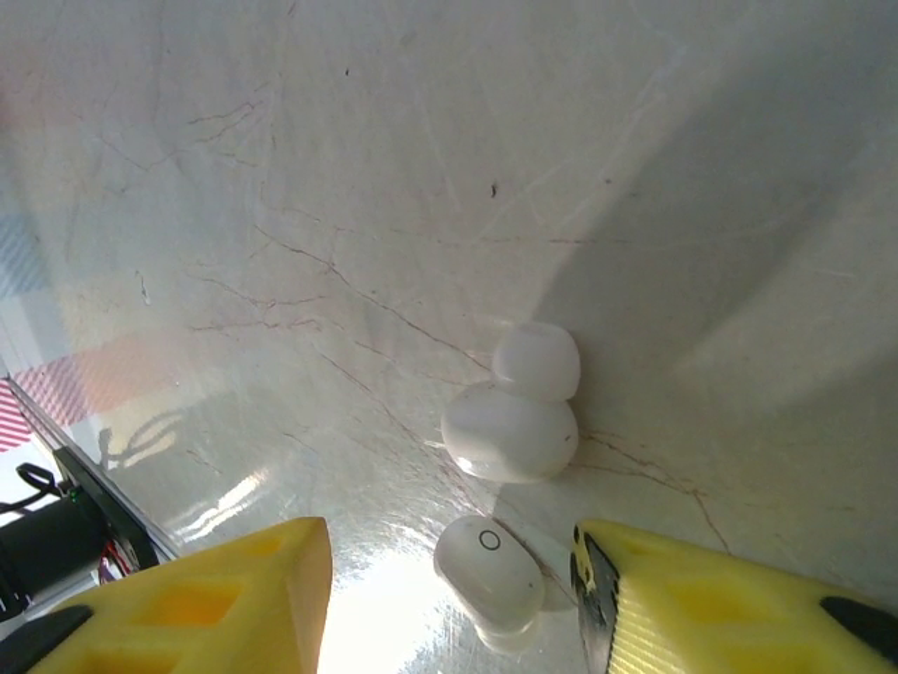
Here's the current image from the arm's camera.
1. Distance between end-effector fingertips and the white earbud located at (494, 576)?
approximately 1.3 centimetres
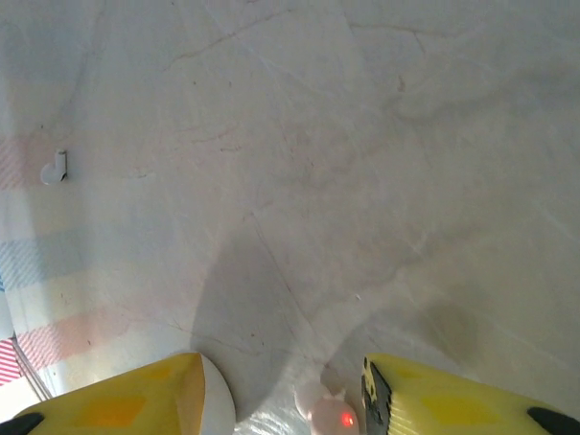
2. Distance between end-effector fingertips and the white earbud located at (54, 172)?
approximately 24.8 centimetres
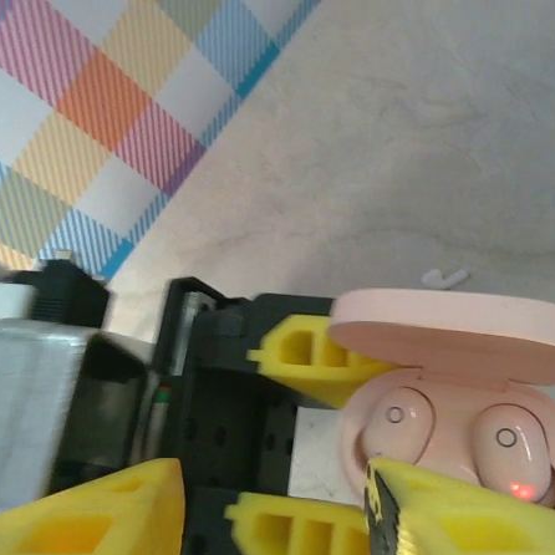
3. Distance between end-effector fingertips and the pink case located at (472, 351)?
approximately 5.0 centimetres
